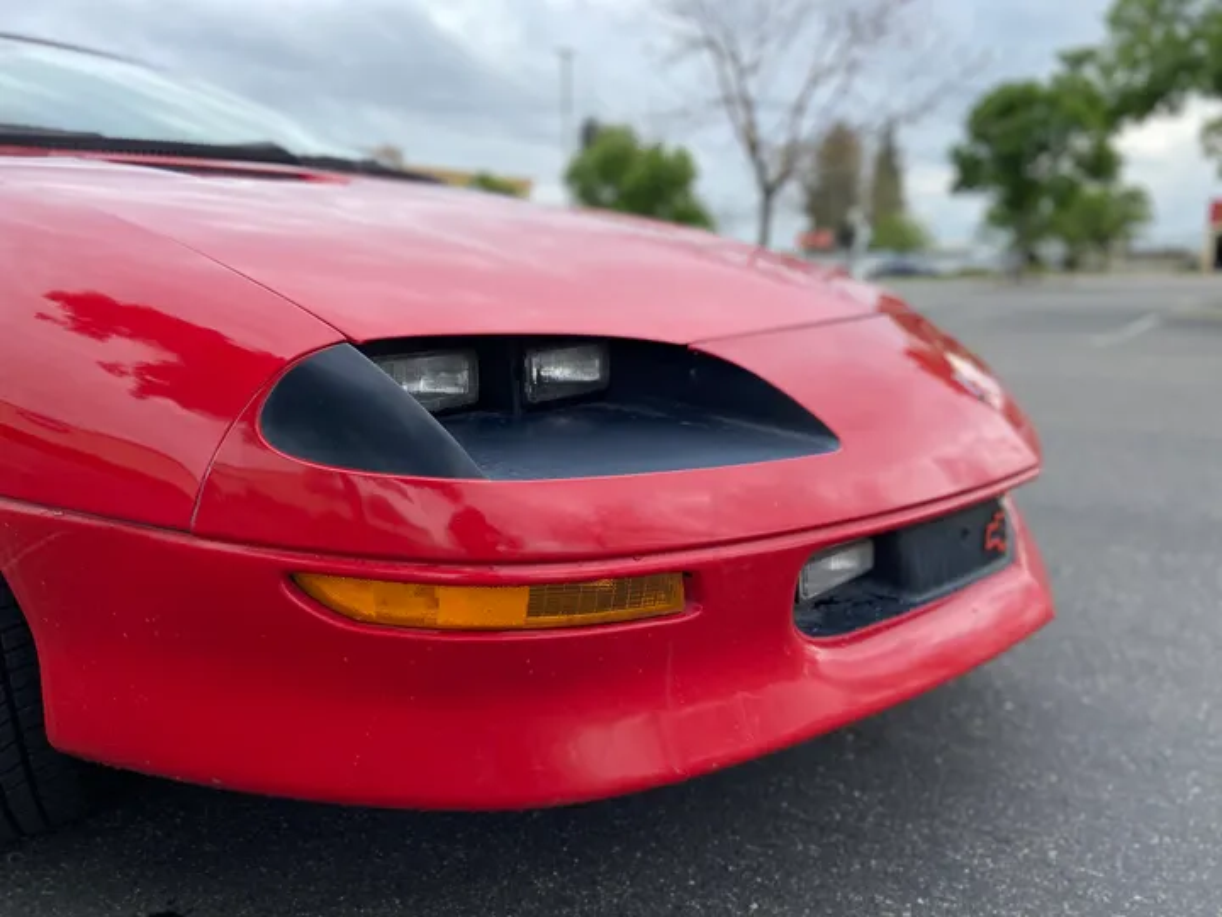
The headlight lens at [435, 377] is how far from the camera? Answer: Approximately 190.9 cm.
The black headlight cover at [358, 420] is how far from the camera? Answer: Approximately 175.5 cm.
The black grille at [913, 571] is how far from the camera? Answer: Approximately 207.6 cm.
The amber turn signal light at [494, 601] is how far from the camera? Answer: Approximately 174.3 cm.
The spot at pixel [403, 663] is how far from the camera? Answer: Approximately 174.7 cm.
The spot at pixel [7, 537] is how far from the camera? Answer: Approximately 179.7 cm.
